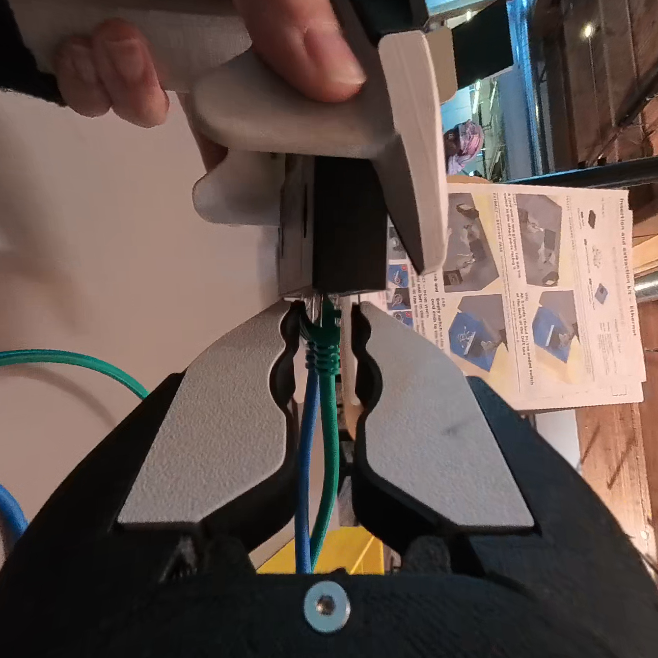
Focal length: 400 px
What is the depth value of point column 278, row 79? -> It's about 9.6 centimeters away.
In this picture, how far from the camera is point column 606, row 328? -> It's 55.9 centimeters away.
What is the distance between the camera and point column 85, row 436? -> The depth is 22.0 centimeters.
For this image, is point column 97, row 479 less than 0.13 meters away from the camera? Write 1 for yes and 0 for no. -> 1
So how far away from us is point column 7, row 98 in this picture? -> Its depth is about 19.5 centimeters.
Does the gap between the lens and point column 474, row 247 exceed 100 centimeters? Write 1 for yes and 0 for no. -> 0
